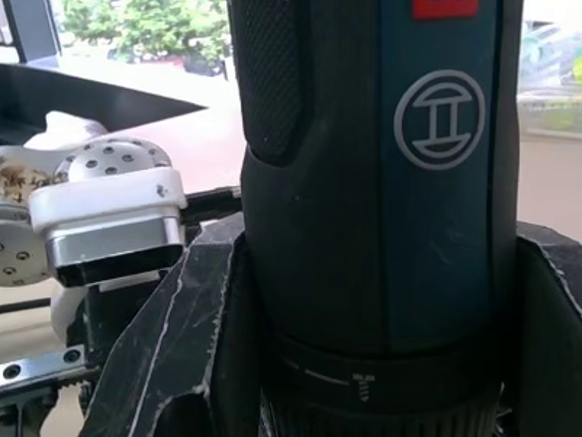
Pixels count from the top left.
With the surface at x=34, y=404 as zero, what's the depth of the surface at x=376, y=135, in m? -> -0.139 m
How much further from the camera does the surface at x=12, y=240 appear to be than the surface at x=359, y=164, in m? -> 0.208 m
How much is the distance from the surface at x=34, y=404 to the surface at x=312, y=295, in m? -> 0.163 m
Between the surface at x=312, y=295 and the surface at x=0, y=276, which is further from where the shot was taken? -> The surface at x=0, y=276
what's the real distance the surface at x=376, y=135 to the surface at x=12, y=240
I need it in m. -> 0.250 m
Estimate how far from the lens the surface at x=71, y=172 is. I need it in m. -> 0.253 m
